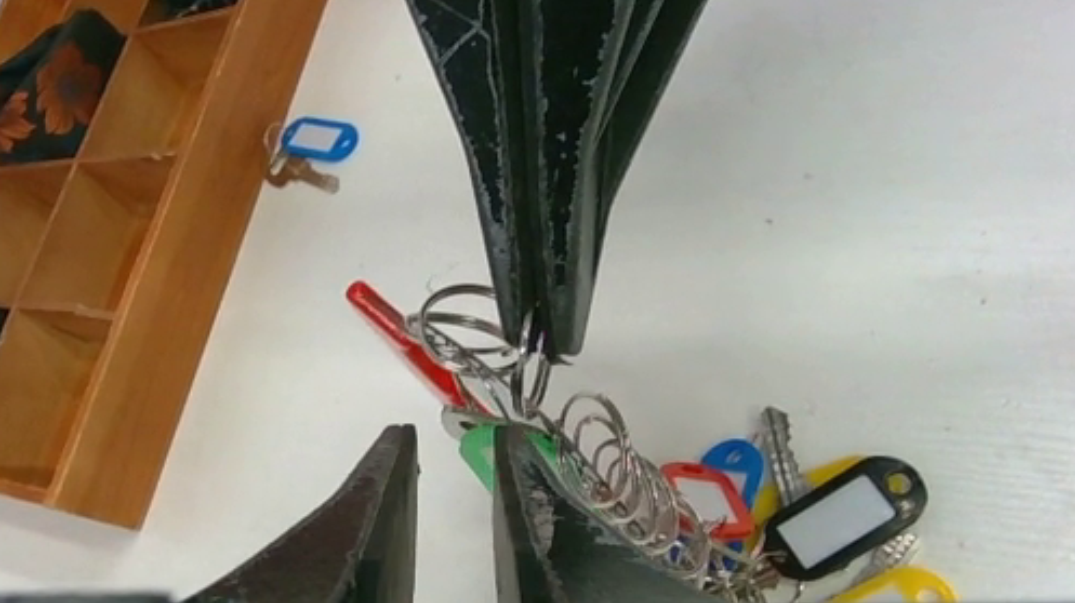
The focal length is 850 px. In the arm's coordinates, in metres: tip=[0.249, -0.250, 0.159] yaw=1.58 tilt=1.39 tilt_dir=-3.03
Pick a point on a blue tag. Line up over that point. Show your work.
Blue tag: pixel (310, 139)
Spot straight below the gripper: (688, 580)
Error right in the image ≈ -0.159 m
Error up in the image ≈ 0.233 m
Image right, in the arm's axes = (cos(yaw), sin(yaw)) = (cos(1.58), sin(1.58)) = (-0.009, 1.000)
Image up, in the arm's axes = (-sin(yaw), cos(yaw)) = (-1.000, -0.009)
Move = error right × image right + error up × image up = -0.159 × (-0.009, 1.000) + 0.233 × (-1.000, -0.009) = (-0.232, -0.161) m
Target = tip + move = (0.249, -0.250) + (-0.232, -0.161) = (0.017, -0.411) m
Distance to move = √((-0.232)² + (-0.161)²) = 0.282 m
Already lined up (within 0.02 m)? 0.282 ≥ 0.02, so no
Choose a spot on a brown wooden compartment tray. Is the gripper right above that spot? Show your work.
Brown wooden compartment tray: pixel (109, 247)
Spot straight below the gripper: (688, 580)
Error right in the image ≈ -0.282 m
Error up in the image ≈ 0.202 m
Image right, in the arm's axes = (cos(yaw), sin(yaw)) = (cos(1.58), sin(1.58)) = (-0.009, 1.000)
Image up, in the arm's axes = (-sin(yaw), cos(yaw)) = (-1.000, -0.009)
Move = error right × image right + error up × image up = -0.282 × (-0.009, 1.000) + 0.202 × (-1.000, -0.009) = (-0.199, -0.284) m
Target = tip + move = (0.249, -0.250) + (-0.199, -0.284) = (0.050, -0.534) m
Distance to move = √((-0.199)² + (-0.284)²) = 0.347 m
Lined up (within 0.02 m)? 0.347 ≥ 0.02, so no
